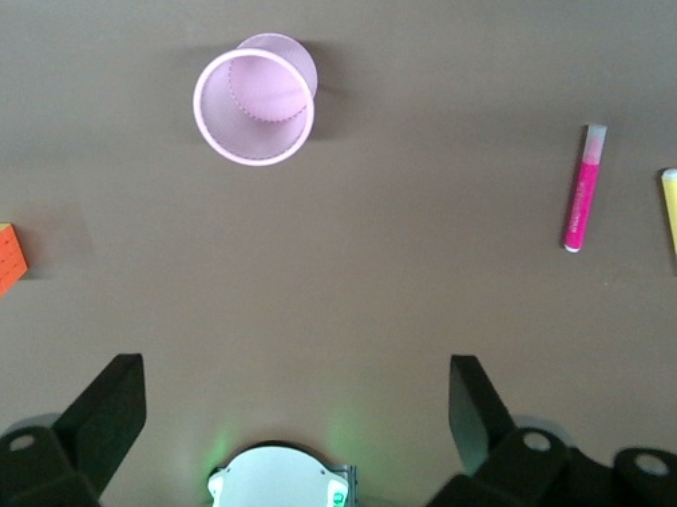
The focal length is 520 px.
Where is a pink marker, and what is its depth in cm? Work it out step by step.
Location: (577, 222)
Opposite edges: (571, 252), (598, 125)
Size in the image = √((598 - 571)² + (252 - 125)²) = 130 px
Real size ≈ 13.1 cm
Depth = focal length · real size / size in the image = 520 · 13.1 / 130 = 52.4 cm
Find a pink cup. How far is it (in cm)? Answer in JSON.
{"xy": [253, 99], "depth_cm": 47.6}
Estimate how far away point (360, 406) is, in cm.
63.9
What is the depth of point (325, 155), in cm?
50.3
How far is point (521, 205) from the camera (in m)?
0.516
